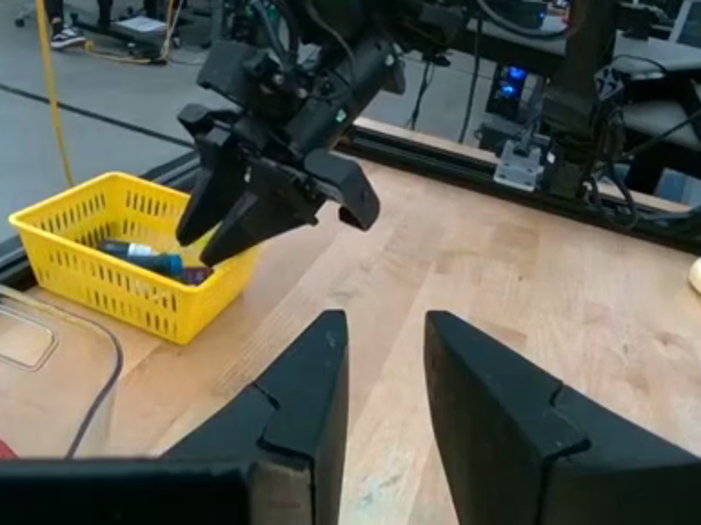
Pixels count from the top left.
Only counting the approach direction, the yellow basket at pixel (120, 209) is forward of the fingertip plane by 36.6 cm.
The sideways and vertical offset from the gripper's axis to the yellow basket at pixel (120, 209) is 18.5 cm to the left and 9.7 cm down.
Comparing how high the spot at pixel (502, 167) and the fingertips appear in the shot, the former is higher.
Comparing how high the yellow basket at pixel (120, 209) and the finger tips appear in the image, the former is higher.
